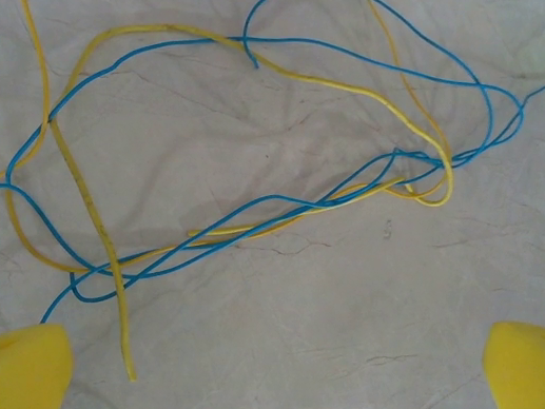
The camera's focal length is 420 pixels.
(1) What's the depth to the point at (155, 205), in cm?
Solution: Around 20.2 cm.
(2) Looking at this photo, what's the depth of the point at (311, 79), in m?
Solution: Around 0.232 m.
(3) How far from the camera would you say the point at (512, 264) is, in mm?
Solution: Around 265 mm.
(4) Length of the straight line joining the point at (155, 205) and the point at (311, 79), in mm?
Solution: Around 110 mm.
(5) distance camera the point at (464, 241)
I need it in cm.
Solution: Around 25.5 cm.
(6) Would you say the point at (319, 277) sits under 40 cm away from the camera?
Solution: Yes.
